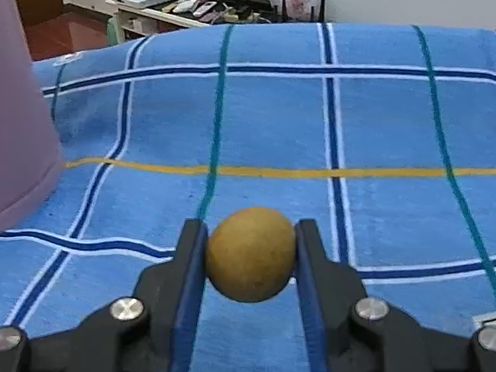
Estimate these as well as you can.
Q: What depth does the camera see the small round tan fruit at (x=251, y=256) at?
A: The small round tan fruit at (x=251, y=256) sits 102 millimetres from the camera.
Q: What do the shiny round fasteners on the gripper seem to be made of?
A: Metal
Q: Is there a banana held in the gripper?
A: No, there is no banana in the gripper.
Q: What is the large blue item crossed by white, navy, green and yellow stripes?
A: A striped cloth
Q: How wide is the small round tan fruit at (x=251, y=256) where the fingers would close on it?
A: The estimated width of the small round tan fruit at (x=251, y=256) is 24 millimetres.
